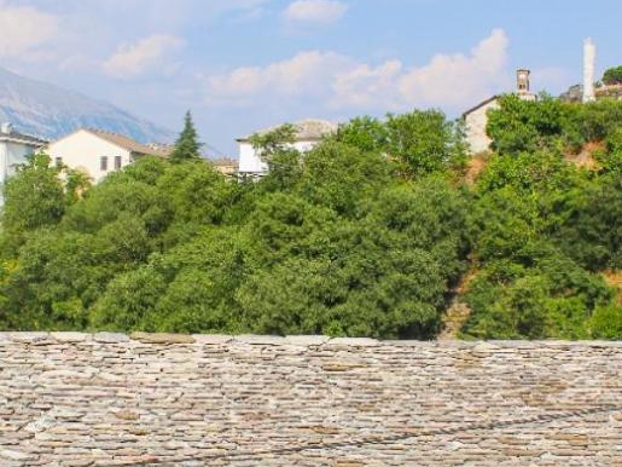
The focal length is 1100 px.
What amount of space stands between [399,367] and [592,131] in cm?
5770

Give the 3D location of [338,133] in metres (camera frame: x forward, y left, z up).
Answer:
(70.99, -1.73, 6.37)

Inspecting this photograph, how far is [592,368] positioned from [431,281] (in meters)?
38.5

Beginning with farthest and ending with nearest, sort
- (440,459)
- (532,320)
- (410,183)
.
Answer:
(410,183)
(532,320)
(440,459)

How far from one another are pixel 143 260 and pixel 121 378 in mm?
46617

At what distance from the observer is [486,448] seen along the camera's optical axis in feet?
36.1

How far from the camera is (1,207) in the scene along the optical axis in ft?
254

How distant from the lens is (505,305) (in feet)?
166

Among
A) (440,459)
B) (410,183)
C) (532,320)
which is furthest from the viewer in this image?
(410,183)

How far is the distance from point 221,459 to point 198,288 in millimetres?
38943

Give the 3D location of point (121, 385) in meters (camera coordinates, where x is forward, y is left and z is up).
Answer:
(10.76, 1.88, -1.50)

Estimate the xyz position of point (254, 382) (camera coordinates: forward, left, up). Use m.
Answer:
(11.27, 0.59, -1.53)

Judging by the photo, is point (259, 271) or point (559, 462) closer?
point (559, 462)

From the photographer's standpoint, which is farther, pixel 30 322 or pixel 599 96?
pixel 599 96

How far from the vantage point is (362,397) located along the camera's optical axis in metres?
11.4

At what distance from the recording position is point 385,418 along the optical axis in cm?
1115

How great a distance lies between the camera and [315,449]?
414 inches

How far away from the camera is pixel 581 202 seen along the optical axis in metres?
58.3

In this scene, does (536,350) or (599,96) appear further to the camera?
(599,96)

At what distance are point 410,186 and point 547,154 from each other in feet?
35.8

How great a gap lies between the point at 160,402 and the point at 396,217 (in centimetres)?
4460

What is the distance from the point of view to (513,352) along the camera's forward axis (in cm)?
1256

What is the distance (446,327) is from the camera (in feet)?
178
